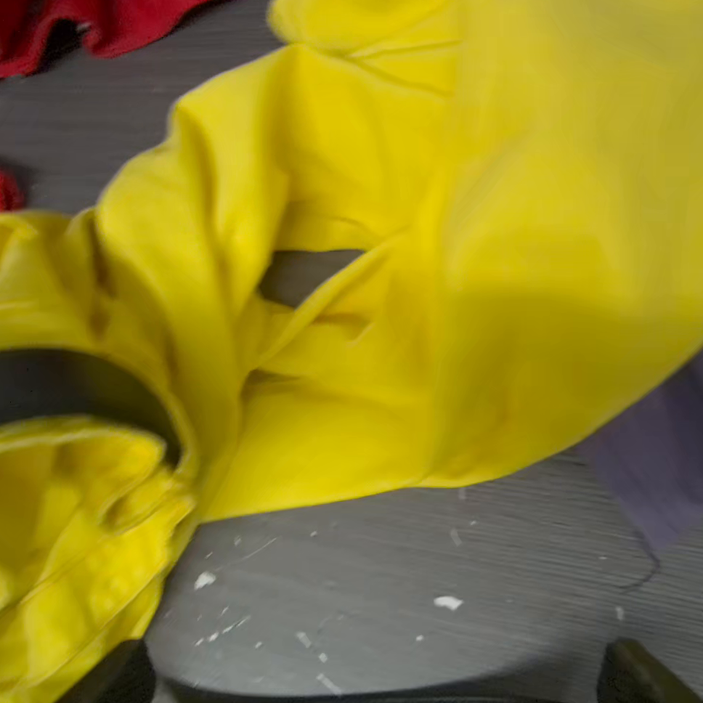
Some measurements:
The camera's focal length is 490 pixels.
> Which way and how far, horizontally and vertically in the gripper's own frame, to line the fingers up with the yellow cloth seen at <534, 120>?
Right 5.1 cm, up 8.8 cm.
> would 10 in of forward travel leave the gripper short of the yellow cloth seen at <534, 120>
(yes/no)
No.
